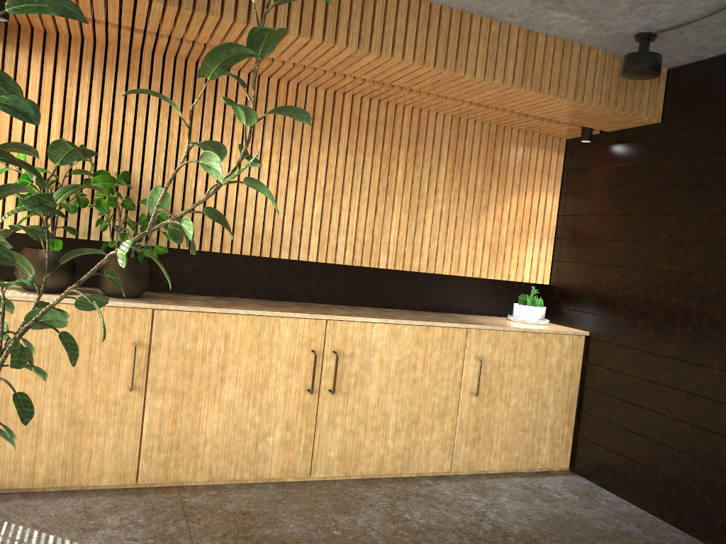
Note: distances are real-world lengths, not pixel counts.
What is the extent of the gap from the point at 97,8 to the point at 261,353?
246 centimetres

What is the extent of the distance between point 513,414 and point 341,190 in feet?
7.91

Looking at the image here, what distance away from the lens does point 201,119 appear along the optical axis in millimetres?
5024

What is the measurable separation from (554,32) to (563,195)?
75.7 inches

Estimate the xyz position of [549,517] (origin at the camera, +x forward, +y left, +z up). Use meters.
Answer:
(4.56, -1.35, -1.78)

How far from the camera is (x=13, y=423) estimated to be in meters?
3.96

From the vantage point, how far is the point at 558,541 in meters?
4.17

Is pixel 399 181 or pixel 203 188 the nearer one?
pixel 203 188

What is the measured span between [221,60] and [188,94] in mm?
2661

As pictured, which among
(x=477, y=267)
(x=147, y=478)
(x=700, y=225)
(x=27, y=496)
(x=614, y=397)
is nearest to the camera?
(x=27, y=496)

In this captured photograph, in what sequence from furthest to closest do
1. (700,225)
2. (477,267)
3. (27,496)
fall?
(477,267) > (700,225) > (27,496)

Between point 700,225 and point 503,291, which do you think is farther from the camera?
point 503,291

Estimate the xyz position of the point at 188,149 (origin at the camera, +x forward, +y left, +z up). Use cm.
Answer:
(237, 66, 46)

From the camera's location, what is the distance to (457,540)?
4.02 meters

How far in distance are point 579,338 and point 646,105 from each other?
2.03 meters

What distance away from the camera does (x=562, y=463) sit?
221 inches

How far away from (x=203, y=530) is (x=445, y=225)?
10.6ft

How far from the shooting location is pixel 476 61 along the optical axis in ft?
14.5

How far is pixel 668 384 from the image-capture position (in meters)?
4.79

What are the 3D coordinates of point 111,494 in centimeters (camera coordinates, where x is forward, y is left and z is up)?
(414, 166, -147)

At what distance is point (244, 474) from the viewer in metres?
4.54

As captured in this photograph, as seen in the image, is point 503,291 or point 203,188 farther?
point 503,291

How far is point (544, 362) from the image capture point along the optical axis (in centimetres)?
546
